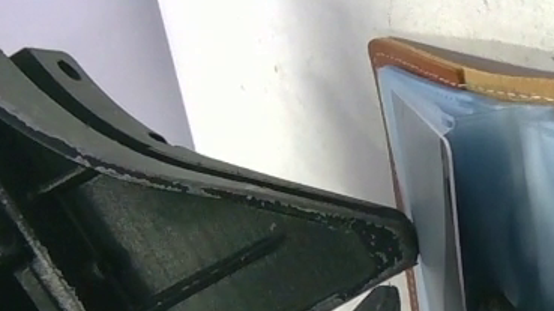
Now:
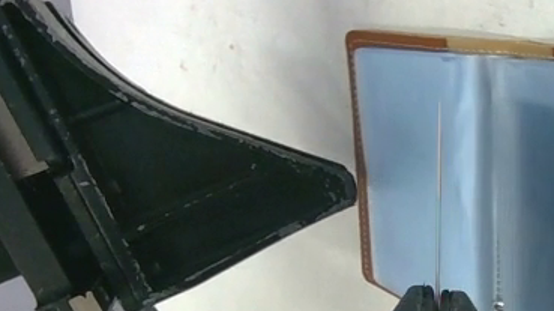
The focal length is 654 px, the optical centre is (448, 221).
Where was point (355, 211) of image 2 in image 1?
[405, 281]
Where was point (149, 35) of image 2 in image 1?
[215, 50]
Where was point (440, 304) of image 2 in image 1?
on the gripper
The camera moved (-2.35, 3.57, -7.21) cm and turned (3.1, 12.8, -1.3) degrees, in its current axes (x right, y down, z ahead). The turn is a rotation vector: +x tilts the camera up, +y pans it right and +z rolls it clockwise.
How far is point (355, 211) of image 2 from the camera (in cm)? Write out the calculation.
Match in image 1: (405, 281)
Lens distortion: small
Corrected for the turn = (405, 281) rotated by (-3.1, -12.8, 1.3) degrees = (251, 318)
Disparity in y = 318 - 211 = 107 px
Pixels from centre = 318 - 221 = 97 px
Depth = (focal length * move down - pixels from centre * move ahead) / disparity = (654 * 3.57 - 97 * (-7.21)) / 107 = (2334.78 - (-699.37)) / 107 = 3034.15 / 107 = 28.4 cm
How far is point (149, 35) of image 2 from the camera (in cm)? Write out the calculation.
Match in image 1: (215, 50)
Lens distortion: small
Corrected for the turn = (215, 50) rotated by (-3.1, -12.8, 1.3) degrees = (42, 63)
Disparity in x = 42 - 149 = -107 px
Pixels from centre = 42 - 448 = -406 px
Depth = (focal length * move right - pixels from centre * move ahead) / disparity = (654 * (-2.35) - (-406) * (-7.21)) / (-107) = (-1536.9 - 2927.26) / (-107) = -4464.16 / (-107) = 41.7 cm
